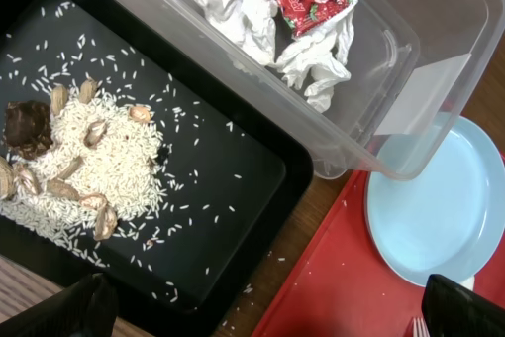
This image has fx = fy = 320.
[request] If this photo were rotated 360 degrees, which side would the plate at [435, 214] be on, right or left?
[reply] right
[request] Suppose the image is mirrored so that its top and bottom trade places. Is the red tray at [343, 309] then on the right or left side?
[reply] right
